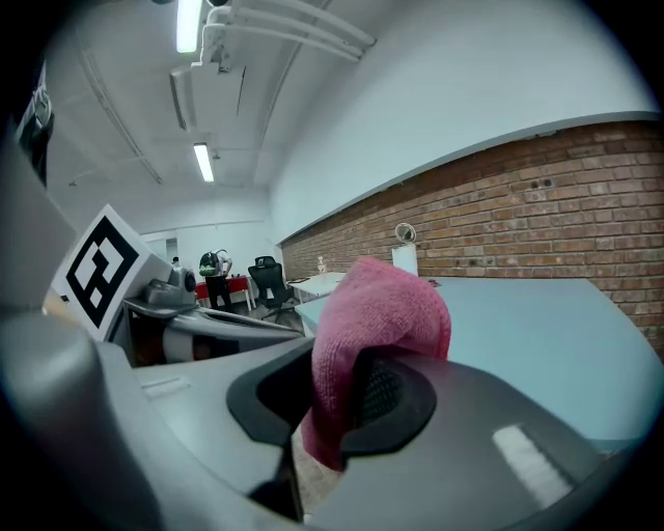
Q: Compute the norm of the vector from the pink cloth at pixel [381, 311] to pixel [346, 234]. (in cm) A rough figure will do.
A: About 157 centimeters, straight-line.
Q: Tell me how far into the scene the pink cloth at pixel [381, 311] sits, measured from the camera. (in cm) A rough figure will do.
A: 7 centimeters, roughly.
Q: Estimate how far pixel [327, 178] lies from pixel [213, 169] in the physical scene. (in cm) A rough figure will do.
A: The distance is about 305 centimeters.
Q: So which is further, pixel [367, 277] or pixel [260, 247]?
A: Pixel [260, 247], I'd say.
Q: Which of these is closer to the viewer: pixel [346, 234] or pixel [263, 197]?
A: I'd say pixel [346, 234].
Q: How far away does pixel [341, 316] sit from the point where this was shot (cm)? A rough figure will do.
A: Somewhere near 8 centimeters.
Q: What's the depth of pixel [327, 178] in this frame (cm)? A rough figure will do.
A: The camera is 152 centimeters from pixel [327, 178].
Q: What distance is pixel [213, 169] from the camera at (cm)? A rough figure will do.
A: About 263 centimeters from the camera.
